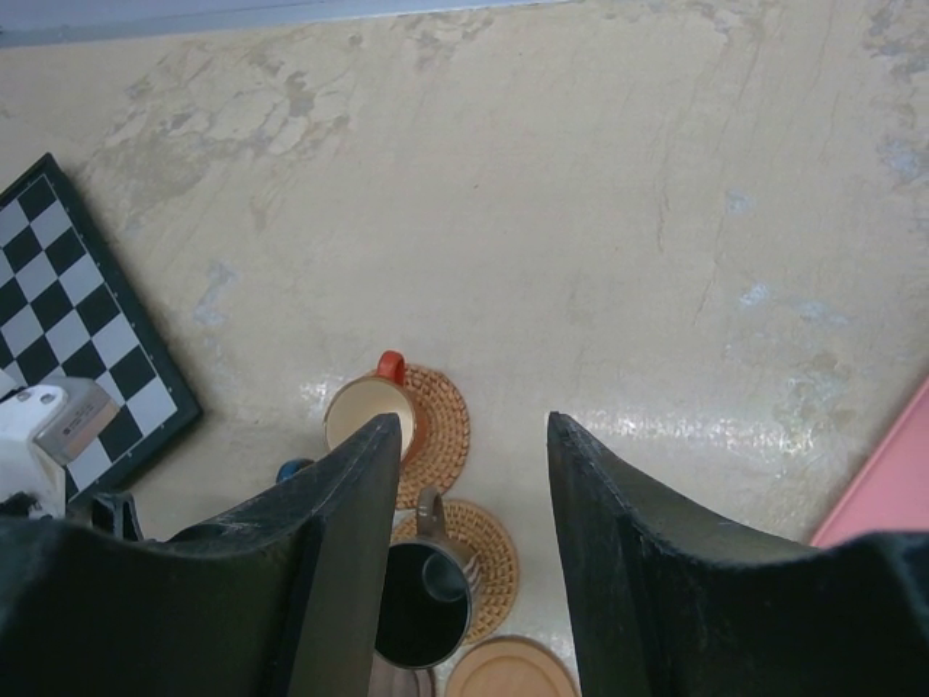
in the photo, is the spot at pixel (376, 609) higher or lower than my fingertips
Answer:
lower
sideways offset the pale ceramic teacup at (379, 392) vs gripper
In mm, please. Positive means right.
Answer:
-62
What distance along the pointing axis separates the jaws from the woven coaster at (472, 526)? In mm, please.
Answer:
82
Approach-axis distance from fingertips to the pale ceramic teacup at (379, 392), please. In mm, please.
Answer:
138
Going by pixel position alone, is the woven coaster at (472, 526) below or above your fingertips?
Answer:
below
